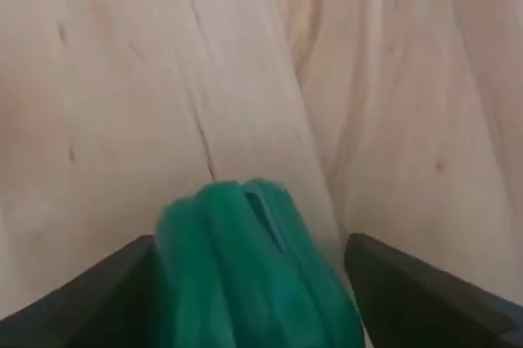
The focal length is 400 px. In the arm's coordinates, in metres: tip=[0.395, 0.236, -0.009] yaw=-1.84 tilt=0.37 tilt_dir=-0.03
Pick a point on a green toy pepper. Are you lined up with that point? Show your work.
Green toy pepper: at (250, 295)
Where the gripper would land: (259, 247)
Error right in the picture: about -0.002 m
Error up in the picture: about -0.004 m
Picture right, in the arm's axes = (cos(yaw), sin(yaw)) = (cos(-1.84), sin(-1.84)) = (-0.266, -0.964)
Picture up, in the arm's axes = (-sin(yaw), cos(yaw)) = (0.964, -0.266)
Move = error right * picture right + error up * picture up = -0.002 * (-0.266, -0.964) + (-0.004) * (0.964, -0.266) = (-0.003, 0.003) m
Goal = tip + move = (0.395, 0.236) + (-0.003, 0.003) = (0.392, 0.239) m
Distance to move = sqrt((-0.003)^2 + 0.003^2) = 0.004 m
Lined up (within 0.02 m)? 0.004 < 0.02, so yes
